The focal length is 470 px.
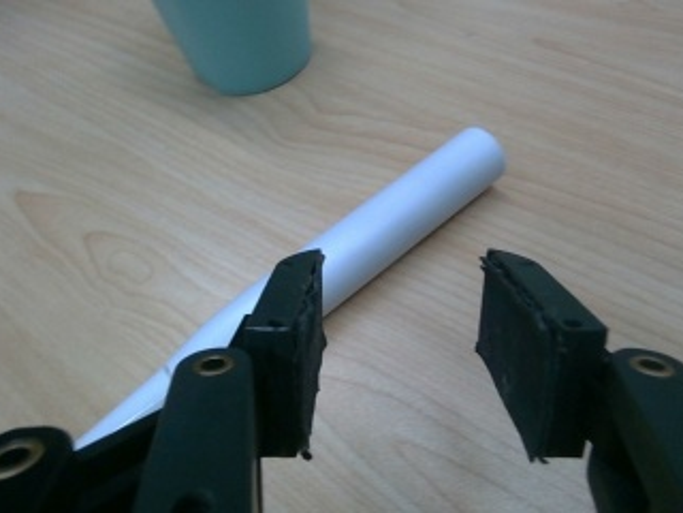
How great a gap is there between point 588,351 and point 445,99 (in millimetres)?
195

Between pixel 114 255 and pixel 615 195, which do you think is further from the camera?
pixel 114 255

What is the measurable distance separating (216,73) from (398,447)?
21.0cm

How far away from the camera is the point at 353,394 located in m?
0.158

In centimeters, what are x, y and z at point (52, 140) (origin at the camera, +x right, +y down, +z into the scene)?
(-16.0, -6.4, 26.3)

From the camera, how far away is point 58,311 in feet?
0.644

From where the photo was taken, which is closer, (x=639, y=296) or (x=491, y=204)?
(x=639, y=296)

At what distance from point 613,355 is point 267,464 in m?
0.117

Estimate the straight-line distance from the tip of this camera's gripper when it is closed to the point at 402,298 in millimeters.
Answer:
66

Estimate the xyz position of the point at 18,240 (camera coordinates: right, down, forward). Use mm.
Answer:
(-151, -8, 223)

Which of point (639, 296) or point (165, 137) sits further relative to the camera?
point (165, 137)

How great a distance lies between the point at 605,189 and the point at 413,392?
0.394 feet

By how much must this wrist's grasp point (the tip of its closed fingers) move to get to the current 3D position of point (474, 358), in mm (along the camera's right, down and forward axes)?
(32, 29, 47)

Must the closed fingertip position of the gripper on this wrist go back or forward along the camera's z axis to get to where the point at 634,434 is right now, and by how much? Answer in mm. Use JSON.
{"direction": "back", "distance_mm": 55}

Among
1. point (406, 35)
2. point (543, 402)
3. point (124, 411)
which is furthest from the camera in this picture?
point (406, 35)

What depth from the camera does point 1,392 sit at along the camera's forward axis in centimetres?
17.9

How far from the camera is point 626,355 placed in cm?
6.6

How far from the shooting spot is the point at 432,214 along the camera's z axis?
0.179 metres

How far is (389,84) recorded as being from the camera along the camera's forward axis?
25.0cm

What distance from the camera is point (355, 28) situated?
286 millimetres

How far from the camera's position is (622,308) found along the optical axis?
0.161 metres

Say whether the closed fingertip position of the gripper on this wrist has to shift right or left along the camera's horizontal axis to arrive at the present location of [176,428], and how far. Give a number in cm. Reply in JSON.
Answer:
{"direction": "left", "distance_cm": 3.4}

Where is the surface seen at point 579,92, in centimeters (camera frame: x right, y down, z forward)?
(11.9, -8.2, 22.5)

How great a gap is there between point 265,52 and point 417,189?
0.126 metres

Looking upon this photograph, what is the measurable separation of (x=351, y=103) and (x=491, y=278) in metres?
0.177

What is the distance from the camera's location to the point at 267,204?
213 millimetres

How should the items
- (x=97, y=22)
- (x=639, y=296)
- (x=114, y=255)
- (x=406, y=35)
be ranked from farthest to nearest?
(x=97, y=22)
(x=406, y=35)
(x=114, y=255)
(x=639, y=296)
